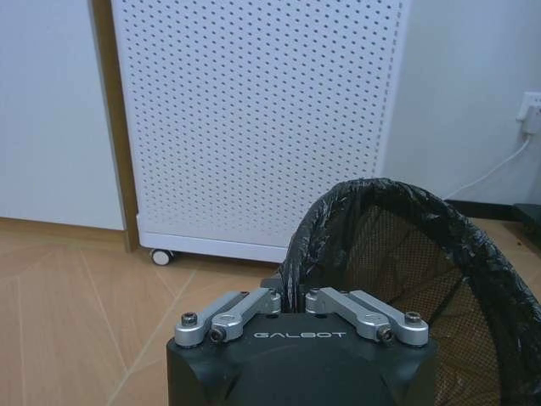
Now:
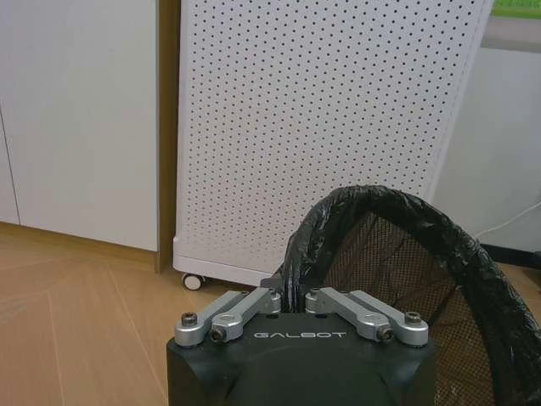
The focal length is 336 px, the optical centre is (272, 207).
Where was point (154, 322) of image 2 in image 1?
[121, 297]
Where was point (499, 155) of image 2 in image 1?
[474, 108]
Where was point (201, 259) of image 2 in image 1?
[165, 233]
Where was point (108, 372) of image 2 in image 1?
[69, 345]
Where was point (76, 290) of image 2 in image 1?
[47, 273]
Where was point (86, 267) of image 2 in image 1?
[58, 251]
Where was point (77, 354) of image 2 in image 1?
[41, 331]
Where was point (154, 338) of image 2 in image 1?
[119, 312]
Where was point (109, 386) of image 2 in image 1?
[69, 358]
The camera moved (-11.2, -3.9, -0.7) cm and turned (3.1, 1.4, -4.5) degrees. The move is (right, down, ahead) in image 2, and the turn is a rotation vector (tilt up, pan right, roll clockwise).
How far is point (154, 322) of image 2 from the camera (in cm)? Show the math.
Same point in image 1: (121, 297)
Lens distortion: small
Corrected for the turn = (121, 297) rotated by (-3.1, -1.4, 4.5) degrees = (101, 305)
Shift in x = 101 − 154 = -53 px
Pixels from centre = 101 − 272 = -171 px
Depth = (focal length × move right − pixels from centre × move ahead) / shift = (336 × (-11.2) − (-171) × (-0.7)) / (-53) = (-3763.2 − 119.7) / (-53) = -3882.9 / (-53) = 73.3 cm
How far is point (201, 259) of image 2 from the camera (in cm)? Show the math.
Same point in image 1: (165, 233)
Lens distortion: small
Corrected for the turn = (165, 233) rotated by (-3.1, -1.4, 4.5) degrees = (153, 243)
Shift in x = 153 − 201 = -48 px
Pixels from centre = 153 − 272 = -119 px
Depth = (focal length × move right − pixels from centre × move ahead) / shift = (336 × (-11.2) − (-119) × (-0.7)) / (-48) = (-3763.2 − 83.3) / (-48) = -3846.5 / (-48) = 80.1 cm
